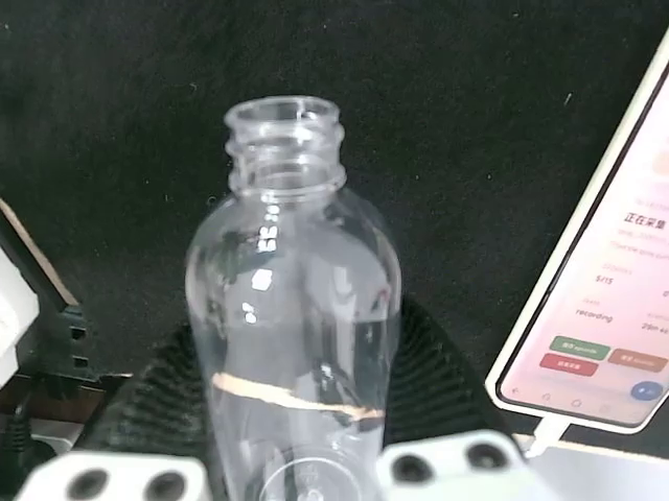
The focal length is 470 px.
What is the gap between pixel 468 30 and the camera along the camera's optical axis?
150 mm

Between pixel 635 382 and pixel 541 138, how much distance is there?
11.7cm

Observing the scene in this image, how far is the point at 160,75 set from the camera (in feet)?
0.527

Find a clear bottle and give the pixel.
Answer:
(294, 271)

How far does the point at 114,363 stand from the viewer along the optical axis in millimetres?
227

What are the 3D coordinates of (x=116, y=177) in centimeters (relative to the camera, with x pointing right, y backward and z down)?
(-8.0, -18.0, -2.6)

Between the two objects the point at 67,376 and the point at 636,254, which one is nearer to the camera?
the point at 636,254

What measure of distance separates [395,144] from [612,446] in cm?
18.2

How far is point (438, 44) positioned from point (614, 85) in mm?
59

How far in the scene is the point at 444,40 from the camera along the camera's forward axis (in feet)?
0.497

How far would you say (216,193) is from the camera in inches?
7.09

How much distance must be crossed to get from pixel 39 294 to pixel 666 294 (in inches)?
10.21

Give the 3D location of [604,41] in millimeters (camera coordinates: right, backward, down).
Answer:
(86, -149, -64)

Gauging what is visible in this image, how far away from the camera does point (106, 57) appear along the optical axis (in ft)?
0.521

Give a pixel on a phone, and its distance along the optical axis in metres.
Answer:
(606, 314), 0.188 metres

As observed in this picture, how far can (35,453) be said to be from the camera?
0.996ft

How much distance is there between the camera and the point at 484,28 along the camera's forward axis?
0.149m
